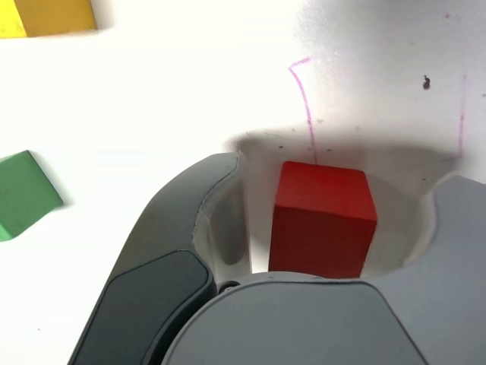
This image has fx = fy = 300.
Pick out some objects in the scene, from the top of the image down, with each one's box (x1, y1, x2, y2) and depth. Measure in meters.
green cube: [0, 151, 63, 241]; 0.180 m
red cube: [269, 162, 377, 278]; 0.115 m

